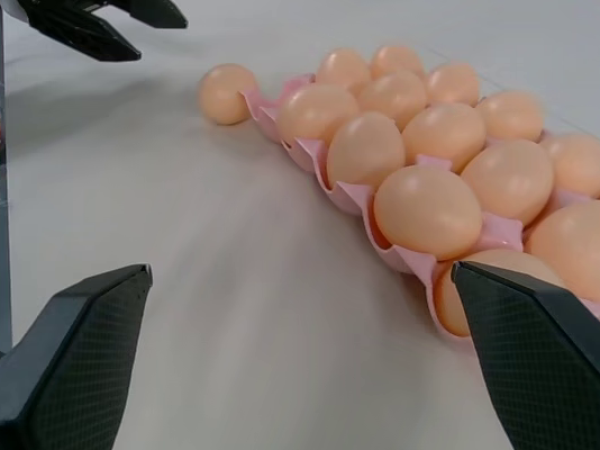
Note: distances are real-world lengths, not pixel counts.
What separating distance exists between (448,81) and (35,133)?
11.92 inches

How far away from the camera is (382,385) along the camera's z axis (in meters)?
0.178

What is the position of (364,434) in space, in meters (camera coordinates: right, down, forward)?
(0.024, 0.077, 0.161)

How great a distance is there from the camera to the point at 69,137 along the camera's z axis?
0.326m

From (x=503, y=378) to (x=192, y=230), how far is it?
198mm

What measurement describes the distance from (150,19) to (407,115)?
232mm

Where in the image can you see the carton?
(300, 160)

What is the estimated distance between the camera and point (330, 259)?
23.5 cm

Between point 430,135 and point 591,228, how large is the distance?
9.0cm

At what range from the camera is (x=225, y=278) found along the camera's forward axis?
0.222 m

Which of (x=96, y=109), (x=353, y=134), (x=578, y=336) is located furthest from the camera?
(x=96, y=109)

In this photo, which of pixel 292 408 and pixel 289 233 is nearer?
pixel 292 408

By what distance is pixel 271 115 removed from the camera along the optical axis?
290 mm

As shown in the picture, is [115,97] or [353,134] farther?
[115,97]

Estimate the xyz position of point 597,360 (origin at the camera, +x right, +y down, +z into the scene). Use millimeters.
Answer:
(41, 19, 62)

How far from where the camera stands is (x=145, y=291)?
0.100 metres

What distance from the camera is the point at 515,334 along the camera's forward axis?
0.079 meters

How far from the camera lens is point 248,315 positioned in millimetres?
204
